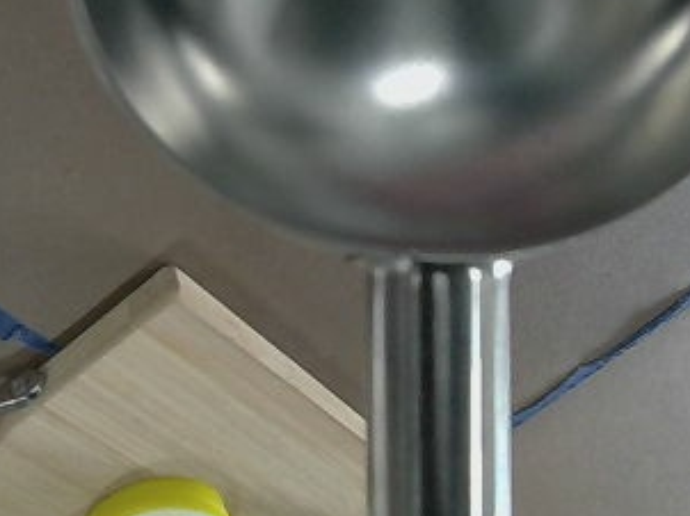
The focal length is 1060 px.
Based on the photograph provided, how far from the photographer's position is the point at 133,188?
348mm

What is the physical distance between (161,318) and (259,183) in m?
0.260

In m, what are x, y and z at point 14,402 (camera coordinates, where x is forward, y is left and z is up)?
(0.368, 0.115, -0.050)

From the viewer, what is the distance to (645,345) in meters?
0.467

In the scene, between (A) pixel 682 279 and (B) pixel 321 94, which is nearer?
(B) pixel 321 94

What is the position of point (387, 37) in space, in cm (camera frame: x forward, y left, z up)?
(9.5, -0.4, 2.0)

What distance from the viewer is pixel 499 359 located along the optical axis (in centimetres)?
11.1

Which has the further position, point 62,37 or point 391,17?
point 62,37

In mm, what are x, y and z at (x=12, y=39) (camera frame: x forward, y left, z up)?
(306, 97, 64)

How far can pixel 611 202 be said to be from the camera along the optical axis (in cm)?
10.9

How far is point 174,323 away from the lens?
364mm

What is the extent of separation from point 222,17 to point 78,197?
255mm

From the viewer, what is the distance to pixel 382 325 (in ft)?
0.366

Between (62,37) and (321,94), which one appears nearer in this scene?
(321,94)

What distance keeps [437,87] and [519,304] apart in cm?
34.1

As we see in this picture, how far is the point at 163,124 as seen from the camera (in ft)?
0.365

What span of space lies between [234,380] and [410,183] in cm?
29.5

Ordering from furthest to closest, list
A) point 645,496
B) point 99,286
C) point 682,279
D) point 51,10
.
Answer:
point 645,496 > point 682,279 > point 99,286 > point 51,10

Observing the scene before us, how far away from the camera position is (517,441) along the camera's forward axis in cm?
48.1

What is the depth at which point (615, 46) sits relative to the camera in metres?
0.099

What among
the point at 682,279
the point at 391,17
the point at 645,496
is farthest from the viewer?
the point at 645,496
